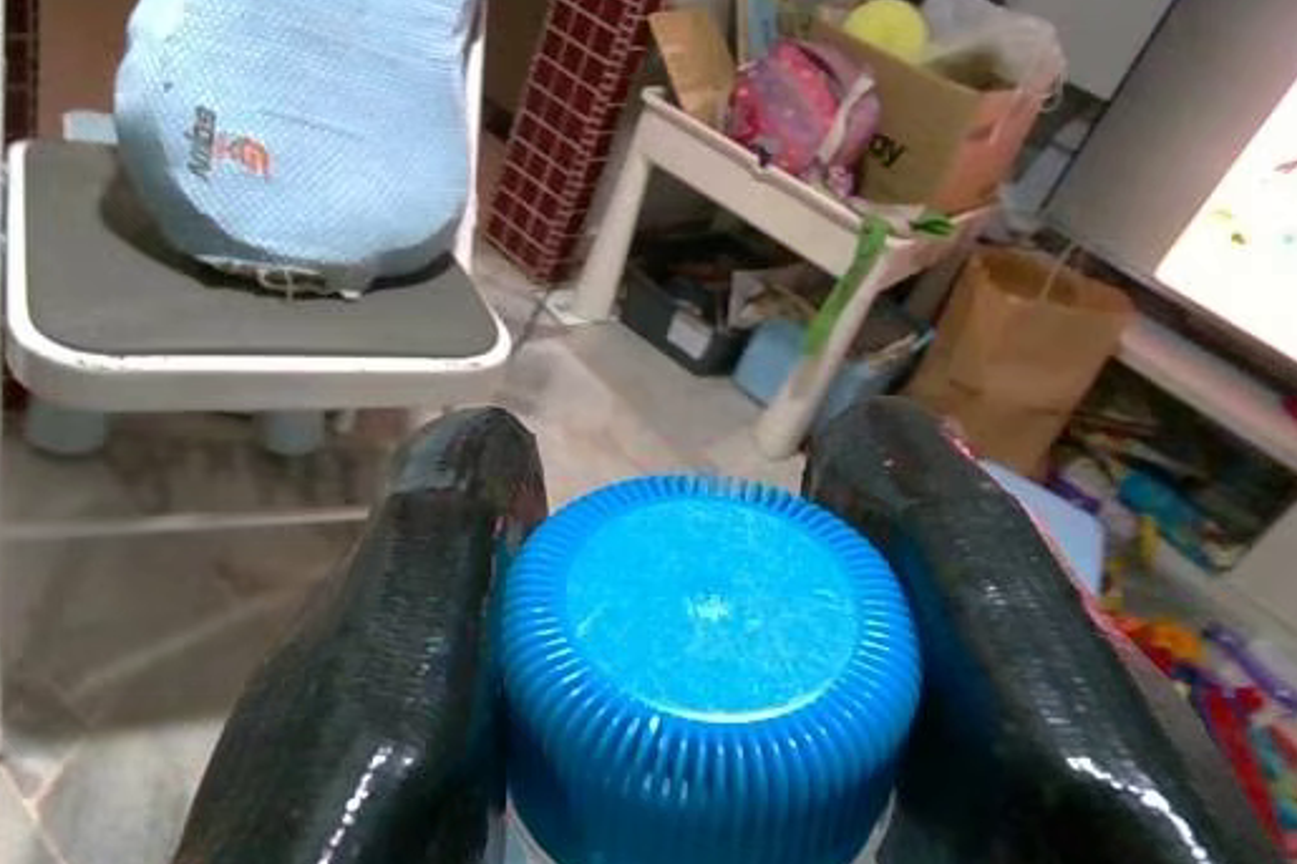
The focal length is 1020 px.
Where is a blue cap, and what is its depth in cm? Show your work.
Pixel: (713, 673)
Edges: (507, 699), (917, 699)
Size in pixels = 917 − 507 = 410 px
True size ≈ 2.7 cm
Depth = focal length × true size ÷ size in pixels = 1020 × 2.7 ÷ 410 = 6.7 cm
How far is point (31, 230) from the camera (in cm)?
82.1
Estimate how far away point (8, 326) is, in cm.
73.5
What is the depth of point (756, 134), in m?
1.56
